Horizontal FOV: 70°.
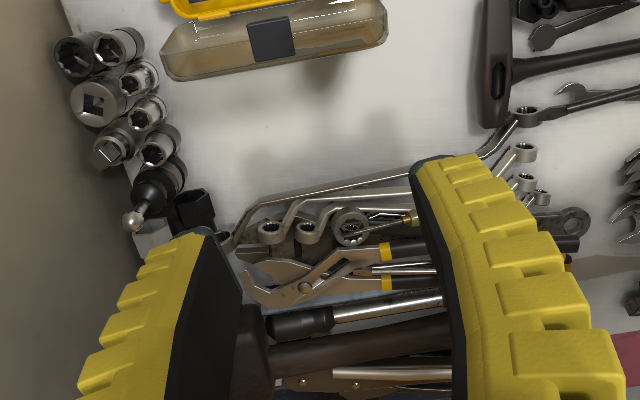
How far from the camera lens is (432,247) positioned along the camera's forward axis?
0.111 m

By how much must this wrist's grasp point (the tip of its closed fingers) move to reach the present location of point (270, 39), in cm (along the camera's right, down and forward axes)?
(-2.6, -9.5, 9.4)

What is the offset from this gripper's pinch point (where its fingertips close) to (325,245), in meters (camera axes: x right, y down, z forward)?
(0.004, 0.026, 0.247)

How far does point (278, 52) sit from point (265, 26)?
0.014m

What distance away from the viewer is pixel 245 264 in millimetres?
406

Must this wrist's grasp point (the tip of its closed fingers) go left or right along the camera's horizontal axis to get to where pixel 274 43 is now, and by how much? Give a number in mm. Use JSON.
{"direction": "left", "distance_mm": 24}

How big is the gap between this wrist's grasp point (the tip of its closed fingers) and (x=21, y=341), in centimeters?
17.9

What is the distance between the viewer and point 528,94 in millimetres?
349

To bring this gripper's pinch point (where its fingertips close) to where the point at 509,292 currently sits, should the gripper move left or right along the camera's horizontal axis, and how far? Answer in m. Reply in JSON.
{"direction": "right", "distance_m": 0.031}

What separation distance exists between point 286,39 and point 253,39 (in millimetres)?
17

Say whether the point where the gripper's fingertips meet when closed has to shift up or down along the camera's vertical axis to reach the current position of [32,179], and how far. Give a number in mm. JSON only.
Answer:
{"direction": "up", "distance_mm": 24}

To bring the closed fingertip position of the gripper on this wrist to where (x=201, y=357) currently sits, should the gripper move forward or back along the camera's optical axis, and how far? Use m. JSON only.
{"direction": "back", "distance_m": 0.036}

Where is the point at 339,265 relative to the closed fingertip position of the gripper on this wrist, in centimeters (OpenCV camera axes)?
(1.7, 4.6, 27.0)

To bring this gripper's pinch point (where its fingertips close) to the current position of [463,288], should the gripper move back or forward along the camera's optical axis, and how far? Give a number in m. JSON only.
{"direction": "back", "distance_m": 0.057}

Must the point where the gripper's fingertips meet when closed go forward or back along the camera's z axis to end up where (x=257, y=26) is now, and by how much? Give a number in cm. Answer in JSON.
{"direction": "forward", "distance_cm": 9.0}

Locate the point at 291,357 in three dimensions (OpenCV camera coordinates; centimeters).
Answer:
(-2.6, 14.2, 41.4)

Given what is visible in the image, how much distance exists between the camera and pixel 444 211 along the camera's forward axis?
0.106 meters

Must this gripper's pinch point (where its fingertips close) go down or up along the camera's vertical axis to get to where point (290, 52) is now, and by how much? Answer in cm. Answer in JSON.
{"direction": "up", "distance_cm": 9.0}

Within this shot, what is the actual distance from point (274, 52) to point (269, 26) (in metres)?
0.013

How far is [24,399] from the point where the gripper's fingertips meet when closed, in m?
0.184
